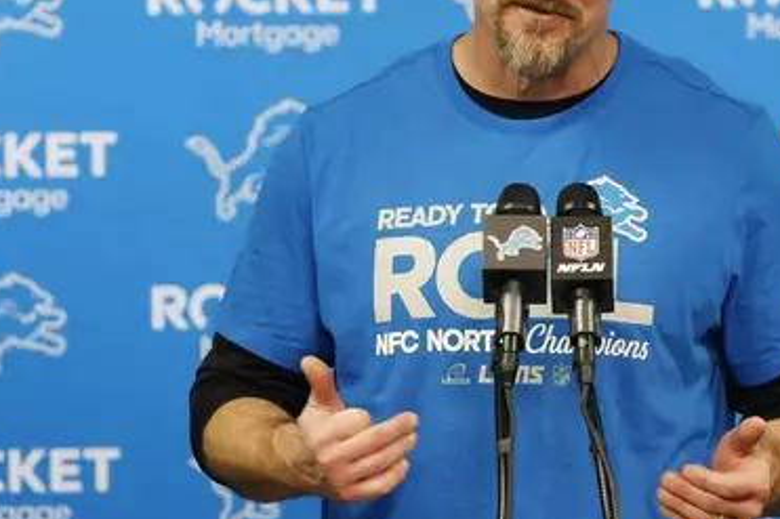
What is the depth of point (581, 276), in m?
3.240
